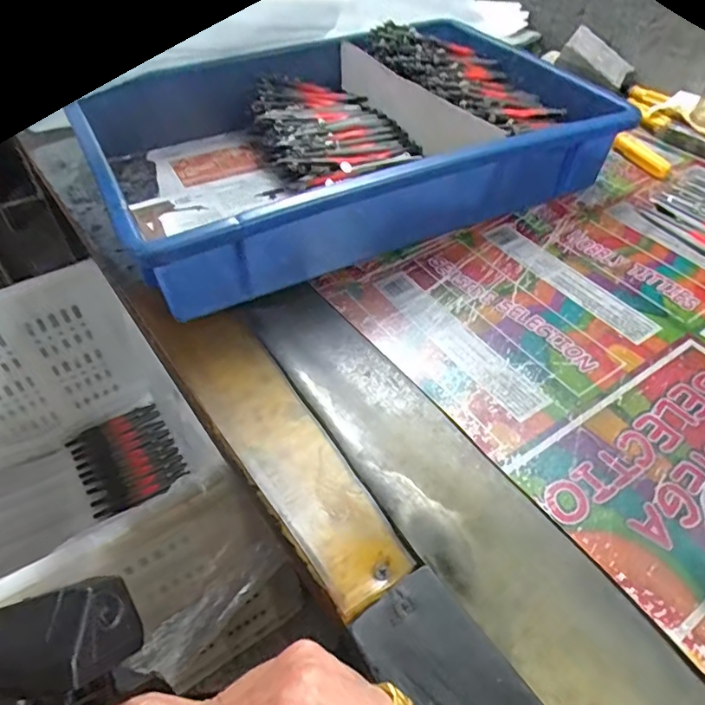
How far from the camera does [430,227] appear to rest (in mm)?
437

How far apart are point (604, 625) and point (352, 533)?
0.125m

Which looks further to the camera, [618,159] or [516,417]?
[618,159]

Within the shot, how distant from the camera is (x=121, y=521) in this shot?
40.5 centimetres

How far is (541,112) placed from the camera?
1.582 feet

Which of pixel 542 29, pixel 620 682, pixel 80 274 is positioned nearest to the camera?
pixel 620 682

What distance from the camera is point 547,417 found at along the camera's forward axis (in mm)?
323

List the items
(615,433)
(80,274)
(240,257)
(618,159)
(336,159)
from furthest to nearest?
(80,274) > (618,159) > (336,159) > (240,257) > (615,433)

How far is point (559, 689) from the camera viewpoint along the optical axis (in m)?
0.230

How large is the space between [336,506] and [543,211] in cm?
33.3

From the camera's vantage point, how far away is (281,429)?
1.038 ft

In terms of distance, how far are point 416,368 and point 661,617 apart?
0.183m

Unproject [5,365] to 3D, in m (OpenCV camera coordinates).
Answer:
(-0.400, 0.014, 0.611)

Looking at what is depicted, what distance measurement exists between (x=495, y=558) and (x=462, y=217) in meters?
0.282

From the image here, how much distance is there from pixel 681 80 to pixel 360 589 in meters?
0.647

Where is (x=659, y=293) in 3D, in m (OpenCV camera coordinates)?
(0.231, -0.045, 0.398)

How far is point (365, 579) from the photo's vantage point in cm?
25.7

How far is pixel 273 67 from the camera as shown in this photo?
50.7cm

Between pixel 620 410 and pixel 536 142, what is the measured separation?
0.738 feet

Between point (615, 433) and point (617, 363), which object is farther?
point (617, 363)

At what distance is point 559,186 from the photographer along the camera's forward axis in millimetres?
474

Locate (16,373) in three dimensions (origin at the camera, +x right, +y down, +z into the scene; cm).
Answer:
(-39.7, 2.5, 62.6)

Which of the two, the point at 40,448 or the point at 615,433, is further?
the point at 40,448
